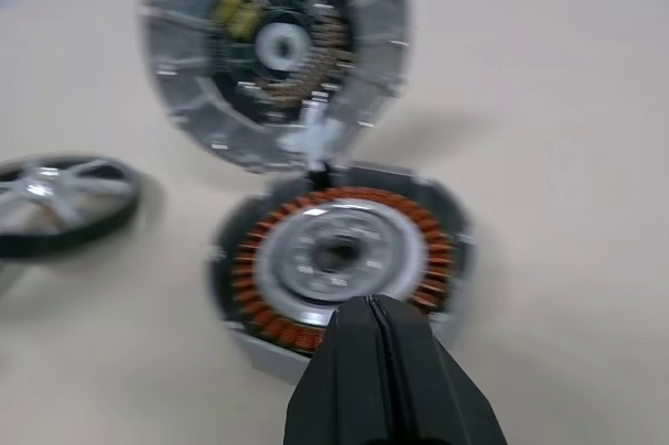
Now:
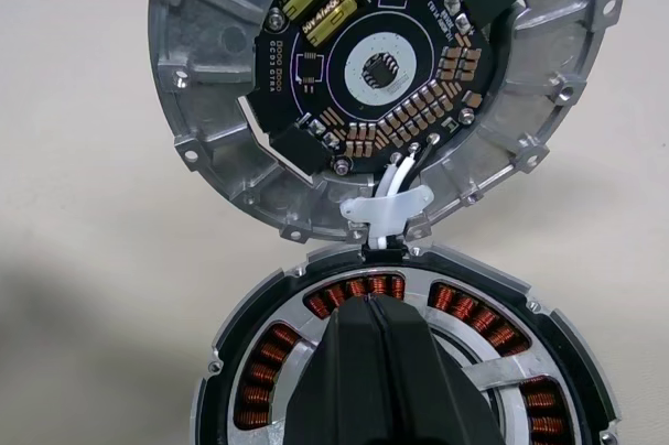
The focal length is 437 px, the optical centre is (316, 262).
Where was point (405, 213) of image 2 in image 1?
[325, 140]
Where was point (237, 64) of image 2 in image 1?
[197, 56]
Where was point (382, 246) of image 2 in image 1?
[316, 167]
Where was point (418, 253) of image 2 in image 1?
[344, 170]
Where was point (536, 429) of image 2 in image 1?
[427, 245]
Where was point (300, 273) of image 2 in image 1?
[264, 195]
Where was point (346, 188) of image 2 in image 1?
[280, 129]
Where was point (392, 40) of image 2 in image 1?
[283, 27]
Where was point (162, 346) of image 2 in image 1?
[180, 276]
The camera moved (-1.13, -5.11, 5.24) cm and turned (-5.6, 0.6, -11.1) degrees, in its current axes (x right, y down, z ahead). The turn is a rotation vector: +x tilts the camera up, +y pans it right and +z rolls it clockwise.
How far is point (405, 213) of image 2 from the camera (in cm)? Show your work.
Same point in image 1: (325, 140)
Lens distortion: small
With the camera's turn undone = (325, 140) rotated by (5.6, -0.6, 11.1) degrees = (349, 97)
Shift in y = 97 - 213 = -116 px
Pixels from centre = 97 - 262 = -165 px
Depth = (focal length × move down - pixels from centre × move ahead) / shift = (437 × (-5.11) - (-165) × 5.24) / (-116) = (-2233.07 - (-864.6)) / (-116) = -1368.47 / (-116) = 11.8 cm
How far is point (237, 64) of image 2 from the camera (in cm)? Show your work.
Same point in image 1: (197, 56)
Lens distortion: small
With the camera's turn undone = (197, 56) rotated by (5.6, -0.6, 11.1) degrees = (234, -20)
Shift in y = -20 - 64 = -84 px
Pixels from centre = -20 - 262 = -282 px
Depth = (focal length × move down - pixels from centre × move ahead) / shift = (437 × (-5.11) - (-282) × 5.24) / (-84) = (-2233.07 - (-1477.68)) / (-84) = -755.39 / (-84) = 9.0 cm
